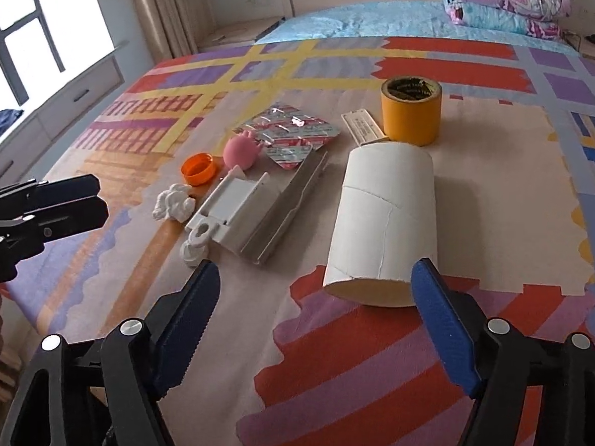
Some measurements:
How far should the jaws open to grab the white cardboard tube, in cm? 5.4 centimetres.
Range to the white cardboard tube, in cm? 14.9 centimetres.
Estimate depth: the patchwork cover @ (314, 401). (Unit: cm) 12.3 centimetres.
